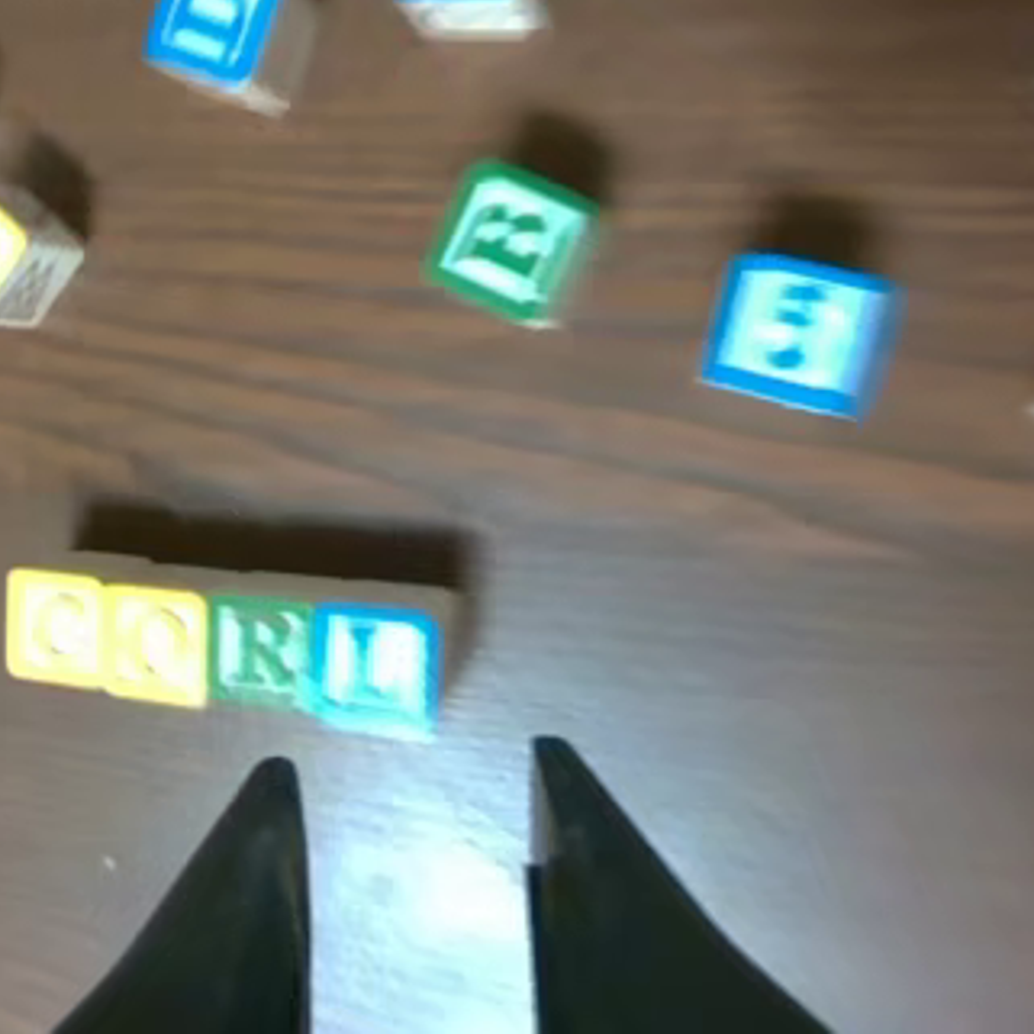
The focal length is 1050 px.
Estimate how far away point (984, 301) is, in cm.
24.3
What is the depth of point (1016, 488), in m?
0.24
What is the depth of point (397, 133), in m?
0.28
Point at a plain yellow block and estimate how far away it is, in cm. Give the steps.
Position in the image: (153, 616)
Opposite edges: (157, 591), (157, 700)
Apparent span = 700 - 591 = 109 px
Physical span ≈ 2.9 cm
Distance = focal length × physical span / apparent span = 1050 × 2.9 / 109 = 27.9 cm
